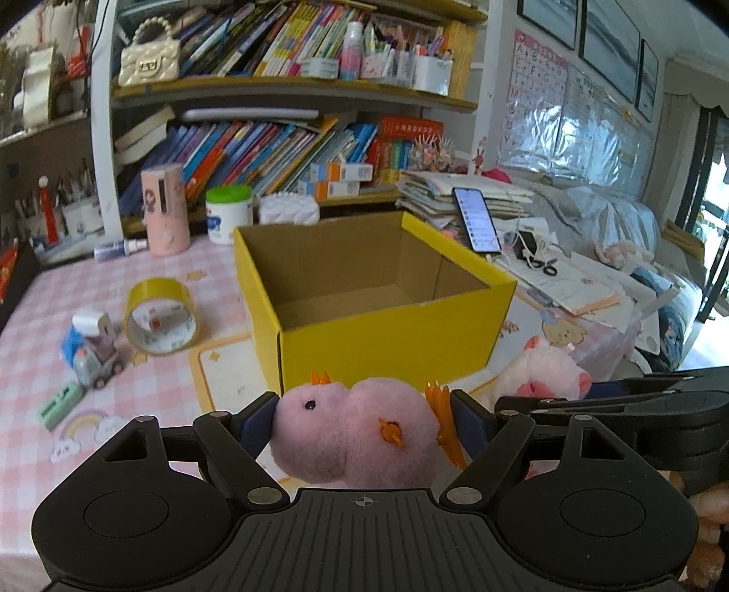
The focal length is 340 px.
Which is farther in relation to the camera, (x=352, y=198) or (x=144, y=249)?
(x=352, y=198)

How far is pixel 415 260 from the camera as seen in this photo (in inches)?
18.33

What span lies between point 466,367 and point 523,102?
1.457m

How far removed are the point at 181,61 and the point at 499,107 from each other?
3.998 feet

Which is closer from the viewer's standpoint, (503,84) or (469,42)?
(469,42)

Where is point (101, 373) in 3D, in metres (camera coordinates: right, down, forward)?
(-0.286, 0.063, 0.284)

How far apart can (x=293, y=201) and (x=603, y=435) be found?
687 millimetres

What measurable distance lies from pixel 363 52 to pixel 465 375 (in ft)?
2.432

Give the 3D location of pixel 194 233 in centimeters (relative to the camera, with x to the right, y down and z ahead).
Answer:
(-36.4, -17.2, 64.4)

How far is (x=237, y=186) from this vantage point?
597 millimetres

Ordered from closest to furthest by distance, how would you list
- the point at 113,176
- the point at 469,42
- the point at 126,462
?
the point at 126,462
the point at 113,176
the point at 469,42

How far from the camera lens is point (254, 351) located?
371 mm

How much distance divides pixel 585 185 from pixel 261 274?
216.0 cm

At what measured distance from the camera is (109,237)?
53.0cm

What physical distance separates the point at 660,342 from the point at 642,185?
2523mm

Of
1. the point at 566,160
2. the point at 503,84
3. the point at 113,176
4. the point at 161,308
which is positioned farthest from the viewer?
the point at 566,160

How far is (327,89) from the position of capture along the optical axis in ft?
2.181

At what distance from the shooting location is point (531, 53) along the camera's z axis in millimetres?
1070

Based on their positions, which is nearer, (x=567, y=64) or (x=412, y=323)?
(x=412, y=323)

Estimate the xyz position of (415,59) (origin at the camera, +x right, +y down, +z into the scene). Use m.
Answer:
(0.118, -0.614, 0.648)

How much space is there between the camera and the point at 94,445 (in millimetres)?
229

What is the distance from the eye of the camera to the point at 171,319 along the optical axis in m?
0.387

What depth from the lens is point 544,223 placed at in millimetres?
744
